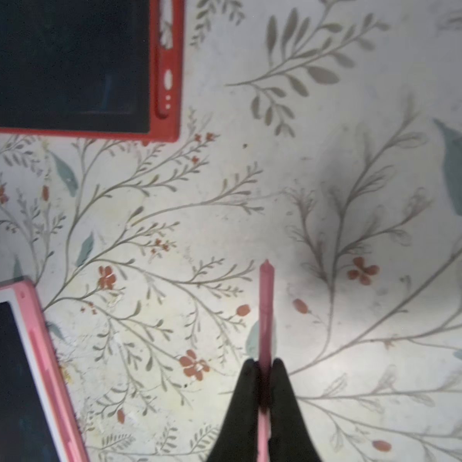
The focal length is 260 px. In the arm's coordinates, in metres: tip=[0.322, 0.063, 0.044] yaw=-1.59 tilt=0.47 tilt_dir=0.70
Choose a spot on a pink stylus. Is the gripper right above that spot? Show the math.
Pink stylus: pixel (263, 358)
Going straight down, the gripper lands at: (291, 328)
Offset right in the image ≈ 0.000 m
Offset up in the image ≈ 0.009 m, after correcting for the viewing angle (in raw pixels, the point is below the landing spot)
Image right, in the arm's axes = (cos(yaw), sin(yaw)) = (cos(-1.59), sin(-1.59)) = (-0.019, -1.000)
Image up, in the arm's axes = (-sin(yaw), cos(yaw)) = (1.000, -0.019)
Move = offset right * image right + offset up * image up = 0.000 * (-0.019, -1.000) + 0.009 * (1.000, -0.019) = (0.009, 0.000) m
Goal = tip + move = (0.322, 0.063) + (0.009, 0.000) = (0.331, 0.063) m
Distance to move = sqrt(0.009^2 + 0.000^2) = 0.009 m
Lined up (within 0.02 m)? 0.009 < 0.02, so yes
